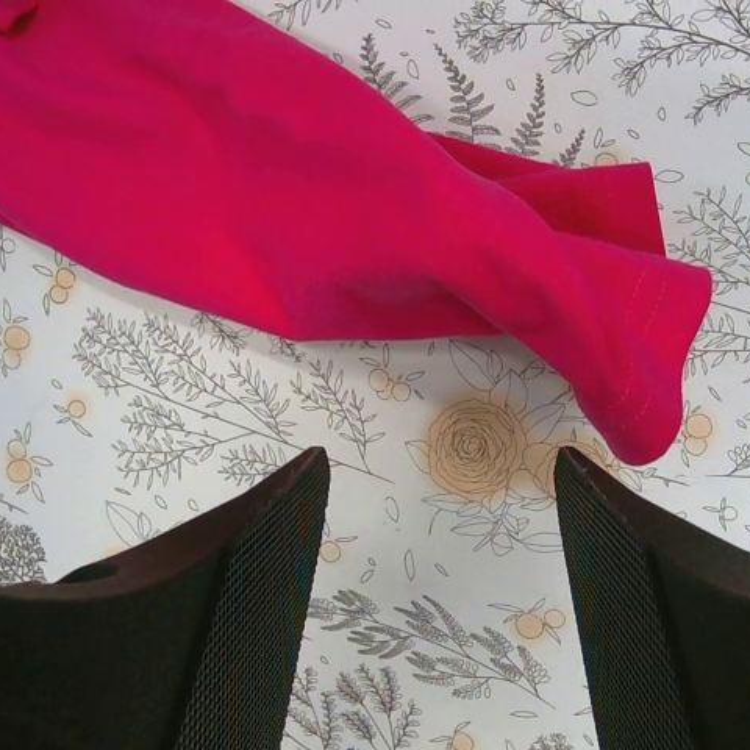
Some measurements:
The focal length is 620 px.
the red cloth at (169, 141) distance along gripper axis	14.8 centimetres.
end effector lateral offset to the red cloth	Left: 11.0 centimetres.
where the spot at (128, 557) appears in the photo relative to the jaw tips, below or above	Below.
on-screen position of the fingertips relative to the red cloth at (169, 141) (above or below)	Below.
